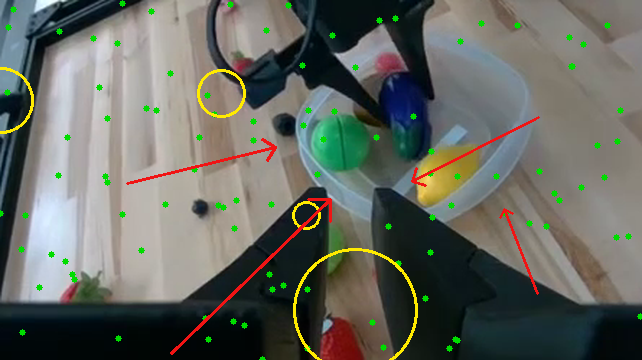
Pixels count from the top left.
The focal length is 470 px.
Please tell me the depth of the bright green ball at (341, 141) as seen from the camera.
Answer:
Approximately 37.4 centimetres.
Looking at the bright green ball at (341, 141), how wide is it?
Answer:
That'd be about 4.9 centimetres.
